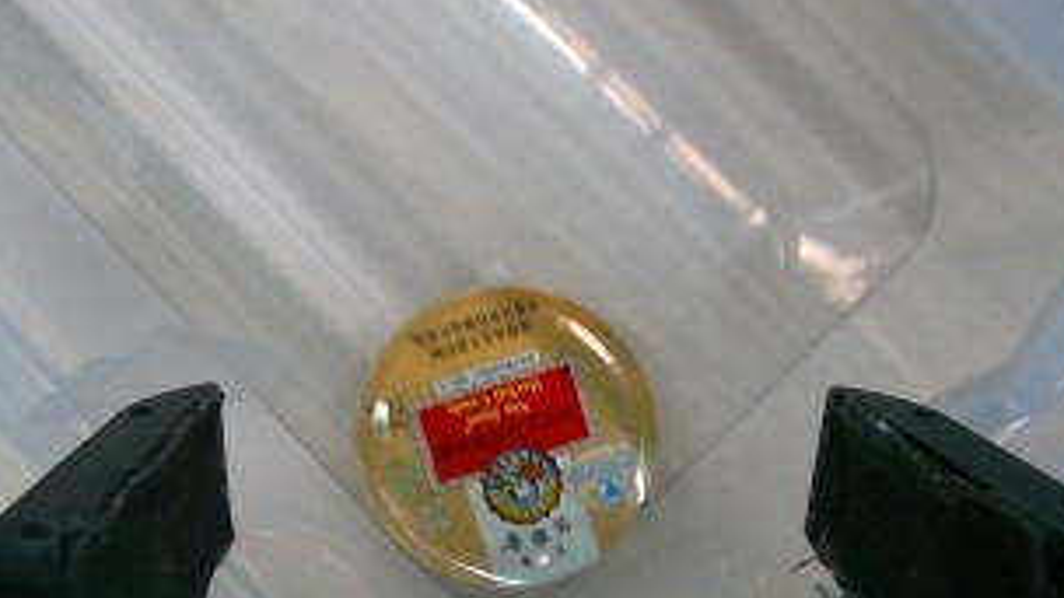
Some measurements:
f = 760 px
1. How wide is the round golden candy tin, for grasping purposes?
A. 4.4 inches
B. 2.7 inches
C. 11.5 inches
D. 7.1 inches
B
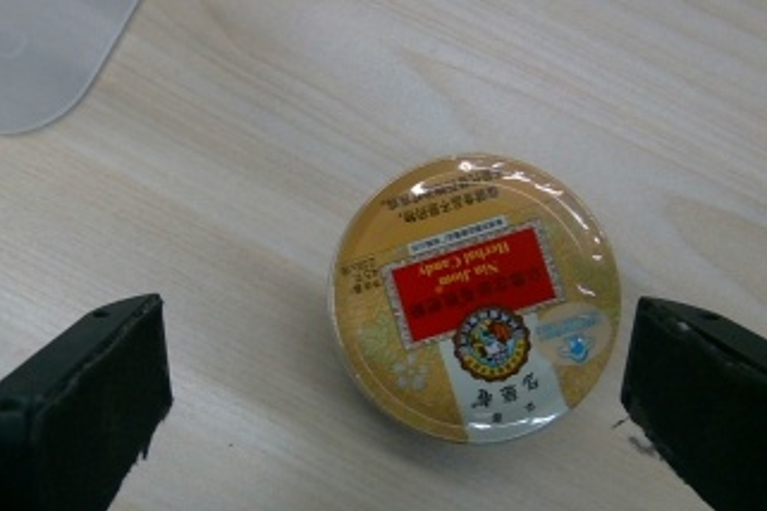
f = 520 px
2. How wide is the round candy tin, for grasping purposes?
A. 2.7 inches
B. 4.9 inches
A
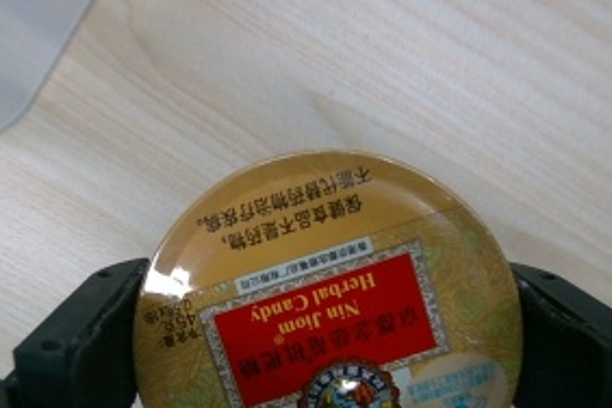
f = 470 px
3. How wide is the red label, for grasping purposes? Give it in inches.
0.5 inches
